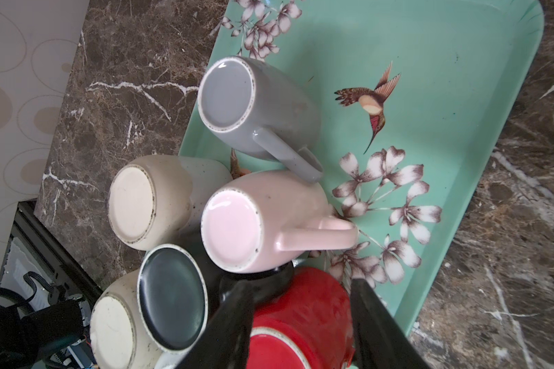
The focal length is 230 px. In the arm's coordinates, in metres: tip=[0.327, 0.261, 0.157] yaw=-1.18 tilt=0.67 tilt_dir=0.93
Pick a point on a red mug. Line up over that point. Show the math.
Red mug: at (301, 336)
Where the gripper would land: (348, 242)
Offset right in the picture ≈ -0.025 m
Offset up in the picture ≈ -0.053 m
Picture right, in the arm's axes = (cos(yaw), sin(yaw)) = (cos(-1.18), sin(-1.18)) = (0.381, -0.925)
Picture up, in the arm's axes = (-sin(yaw), cos(yaw)) = (0.925, 0.381)
Move = offset right * picture right + offset up * picture up = -0.025 * (0.381, -0.925) + (-0.053) * (0.925, 0.381) = (-0.059, 0.003) m
Target = tip + move = (0.327, 0.261) + (-0.059, 0.003) = (0.268, 0.264) m
Distance to move = sqrt((-0.059)^2 + 0.003^2) = 0.059 m
Lined up to begin with (within 0.02 m)? 0.059 >= 0.02, so no
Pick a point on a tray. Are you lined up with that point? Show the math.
Tray: at (455, 27)
Where the gripper would land: (348, 242)
Offset right in the picture ≈ 0.089 m
Offset up in the picture ≈ 0.173 m
Picture right, in the arm's axes = (cos(yaw), sin(yaw)) = (cos(-1.18), sin(-1.18)) = (0.381, -0.925)
Picture up, in the arm's axes = (-sin(yaw), cos(yaw)) = (0.925, 0.381)
Move = offset right * picture right + offset up * picture up = 0.089 * (0.381, -0.925) + 0.173 * (0.925, 0.381) = (0.194, -0.016) m
Target = tip + move = (0.327, 0.261) + (0.194, -0.016) = (0.521, 0.245) m
Distance to move = sqrt(0.194^2 + (-0.016)^2) = 0.195 m
Lined up (within 0.02 m)? 0.195 >= 0.02, so no
